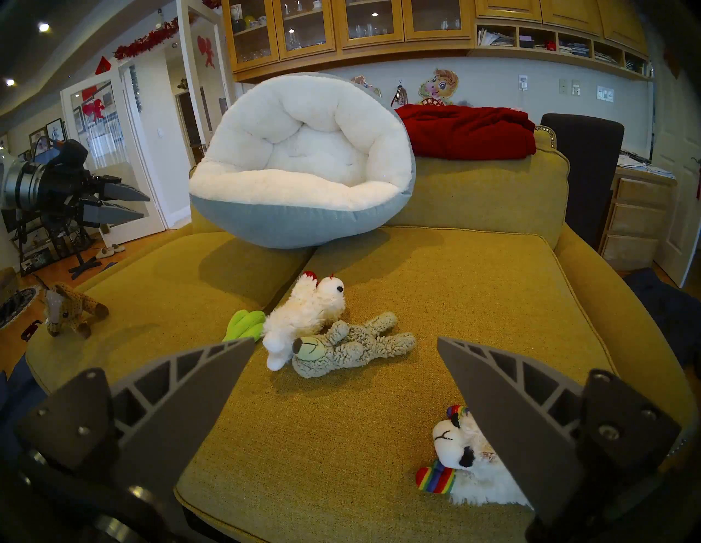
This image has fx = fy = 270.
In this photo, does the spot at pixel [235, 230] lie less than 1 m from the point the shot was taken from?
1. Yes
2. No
1
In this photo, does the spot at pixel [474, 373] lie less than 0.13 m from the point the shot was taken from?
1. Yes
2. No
1
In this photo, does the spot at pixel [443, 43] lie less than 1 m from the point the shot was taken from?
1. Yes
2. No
2
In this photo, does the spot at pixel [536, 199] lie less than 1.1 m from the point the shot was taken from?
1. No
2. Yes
2
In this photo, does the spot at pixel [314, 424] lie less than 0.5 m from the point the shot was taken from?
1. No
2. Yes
2
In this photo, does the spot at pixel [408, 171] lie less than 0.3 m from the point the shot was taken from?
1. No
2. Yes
1
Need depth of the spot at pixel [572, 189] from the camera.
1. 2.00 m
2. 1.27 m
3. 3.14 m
2
